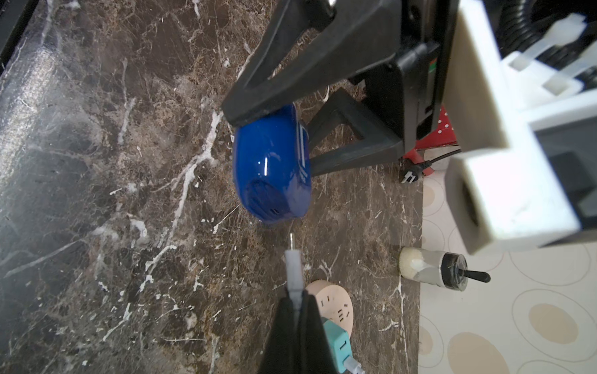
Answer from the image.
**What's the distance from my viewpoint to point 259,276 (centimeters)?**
about 29.5 cm

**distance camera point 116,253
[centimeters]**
about 20.9 cm

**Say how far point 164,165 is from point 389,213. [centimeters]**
about 42.9 cm

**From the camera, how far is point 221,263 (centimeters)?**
about 26.6 cm

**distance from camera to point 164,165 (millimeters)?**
about 237 mm

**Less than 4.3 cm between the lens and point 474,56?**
no

